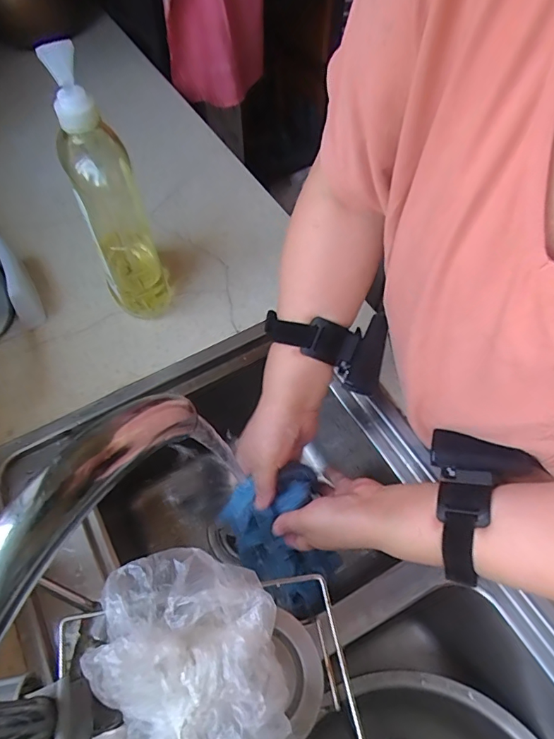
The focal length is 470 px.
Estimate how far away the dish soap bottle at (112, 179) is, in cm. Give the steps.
Edges: (46, 42), (155, 318)
Actual size: about 31.3 cm
Size in the image = sqrt((155 - 46)^2 + (318 - 42)^2) = 297 px
Depth = focal length * actual size / size in the image = 470 * 31.3 / 297 = 49.5 cm
